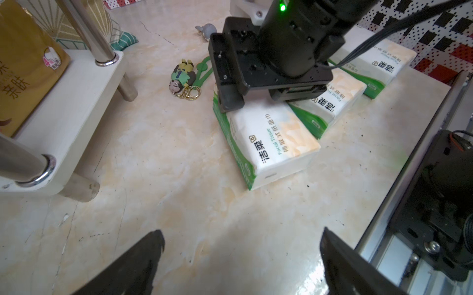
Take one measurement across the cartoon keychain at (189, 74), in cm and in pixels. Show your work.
Actual size ≈ 5.7 cm
Edge pixels: (175, 66), (203, 82)
Size in the image = √((203 − 175)² + (82 − 66)²) = 32 px
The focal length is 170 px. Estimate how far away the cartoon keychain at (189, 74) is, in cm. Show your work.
Depth = focal length × actual size ÷ size in the image = 170 × 5.7 ÷ 32 = 30.3 cm
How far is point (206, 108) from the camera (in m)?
0.28
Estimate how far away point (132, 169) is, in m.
0.22
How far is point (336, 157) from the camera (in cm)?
23.9
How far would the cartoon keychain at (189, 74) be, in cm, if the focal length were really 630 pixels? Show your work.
Depth = focal length × actual size ÷ size in the image = 630 × 5.7 ÷ 32 = 112.2 cm
